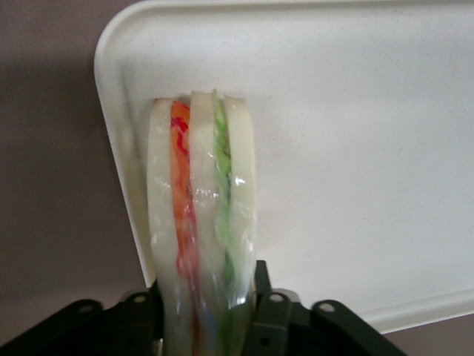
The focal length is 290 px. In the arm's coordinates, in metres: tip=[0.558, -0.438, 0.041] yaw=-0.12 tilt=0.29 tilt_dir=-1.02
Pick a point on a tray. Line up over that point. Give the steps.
Tray: at (355, 148)
Going straight down, the gripper lands at: (211, 238)
Gap right in the picture ≈ 0.098 m
Gap up in the picture ≈ 0.058 m
Picture right, in the arm's axes = (cos(yaw), sin(yaw)) = (cos(-0.12), sin(-0.12)) = (0.993, -0.120)
Picture up, in the arm's axes = (-sin(yaw), cos(yaw)) = (0.120, 0.993)
Move = gap right * picture right + gap up * picture up = 0.098 * (0.993, -0.120) + 0.058 * (0.120, 0.993) = (0.104, 0.046) m
New position = tip + move = (0.558, -0.438) + (0.104, 0.046) = (0.662, -0.392) m
Length of the move = sqrt(0.104^2 + 0.046^2) = 0.114 m
Lined up before the move (within 0.02 m)? 0.114 >= 0.02, so no
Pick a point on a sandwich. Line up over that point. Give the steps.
Sandwich: at (201, 208)
Going straight down, the gripper lands at: (211, 238)
Gap right in the picture ≈ -0.008 m
Gap up in the picture ≈ 0.058 m
Picture right, in the arm's axes = (cos(yaw), sin(yaw)) = (cos(-0.12), sin(-0.12)) = (0.993, -0.120)
Picture up, in the arm's axes = (-sin(yaw), cos(yaw)) = (0.120, 0.993)
Move = gap right * picture right + gap up * picture up = -0.008 * (0.993, -0.120) + 0.058 * (0.120, 0.993) = (-0.001, 0.059) m
New position = tip + move = (0.558, -0.438) + (-0.001, 0.059) = (0.557, -0.379) m
Length of the move = sqrt((-0.001)^2 + 0.059^2) = 0.059 m
Lined up before the move (within 0.02 m)? 0.059 >= 0.02, so no
